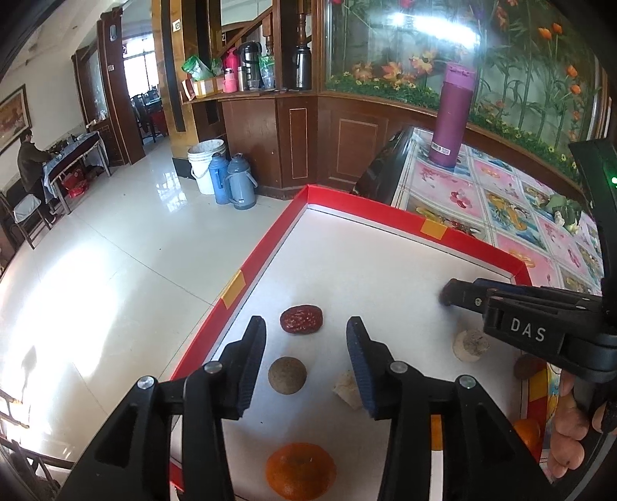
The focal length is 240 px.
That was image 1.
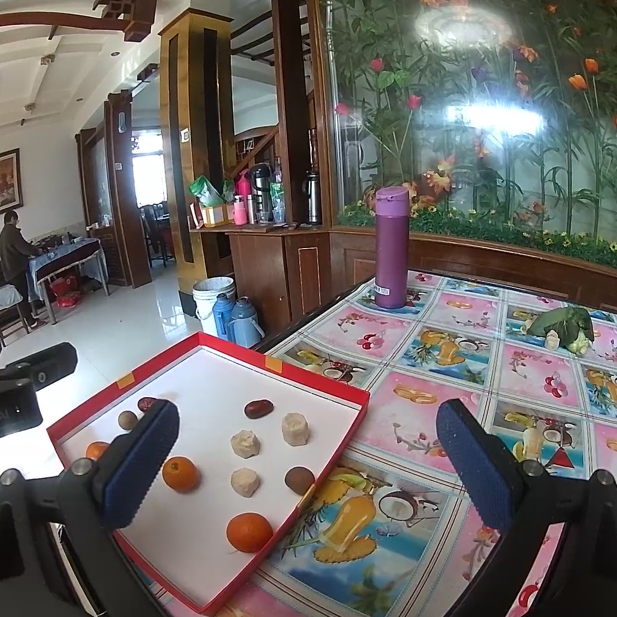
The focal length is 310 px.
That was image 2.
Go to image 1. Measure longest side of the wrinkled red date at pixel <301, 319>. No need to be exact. That's around 3cm.
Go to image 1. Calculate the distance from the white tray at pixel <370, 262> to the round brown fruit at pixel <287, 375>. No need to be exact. Just about 12cm.
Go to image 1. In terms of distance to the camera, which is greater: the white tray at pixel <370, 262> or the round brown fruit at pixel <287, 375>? The farther one is the white tray.
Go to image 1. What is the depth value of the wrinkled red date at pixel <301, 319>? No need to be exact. Maybe 15cm.
